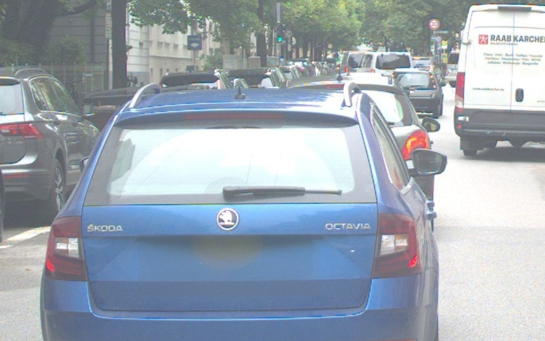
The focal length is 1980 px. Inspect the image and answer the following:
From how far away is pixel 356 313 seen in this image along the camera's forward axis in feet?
25.8

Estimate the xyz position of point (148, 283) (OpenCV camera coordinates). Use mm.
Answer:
(-490, 445, 7894)

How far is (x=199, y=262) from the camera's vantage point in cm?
794

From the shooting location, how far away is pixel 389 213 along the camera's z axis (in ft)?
25.8

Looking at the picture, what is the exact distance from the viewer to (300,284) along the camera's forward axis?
789cm

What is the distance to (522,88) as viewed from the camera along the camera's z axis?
3355cm

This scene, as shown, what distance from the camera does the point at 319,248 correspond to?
7.87 metres

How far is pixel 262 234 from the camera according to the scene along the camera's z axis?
25.7 ft

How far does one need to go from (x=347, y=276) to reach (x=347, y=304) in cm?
11

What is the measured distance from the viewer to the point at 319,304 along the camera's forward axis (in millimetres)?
7861

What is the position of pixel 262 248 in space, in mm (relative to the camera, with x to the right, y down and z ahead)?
(-36, 305, 7822)

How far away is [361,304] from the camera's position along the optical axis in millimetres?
7868

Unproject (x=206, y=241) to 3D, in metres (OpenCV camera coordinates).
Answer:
(-0.26, 0.28, 7.85)
